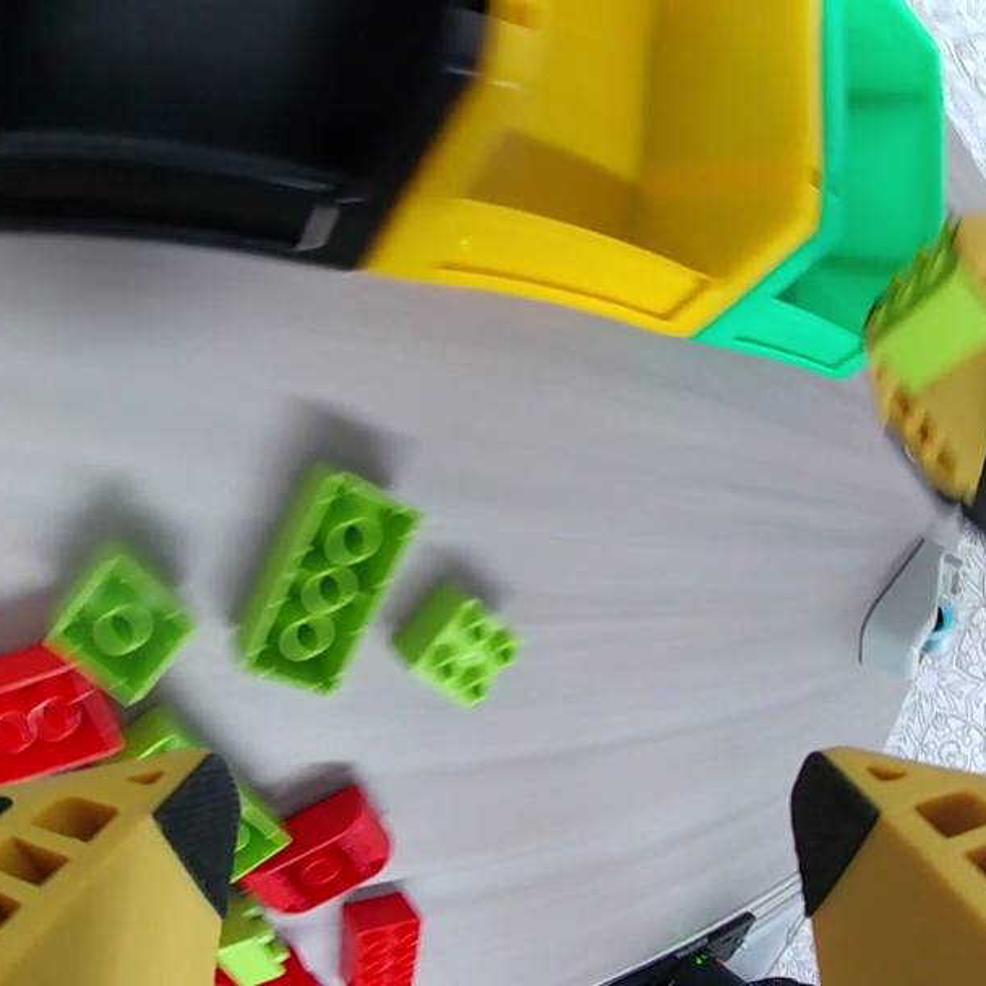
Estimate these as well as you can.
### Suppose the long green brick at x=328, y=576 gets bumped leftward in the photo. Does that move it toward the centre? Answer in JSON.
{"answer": "no"}

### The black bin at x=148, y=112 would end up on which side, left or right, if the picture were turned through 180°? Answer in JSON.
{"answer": "right"}

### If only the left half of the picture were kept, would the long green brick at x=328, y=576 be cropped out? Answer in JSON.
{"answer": "no"}

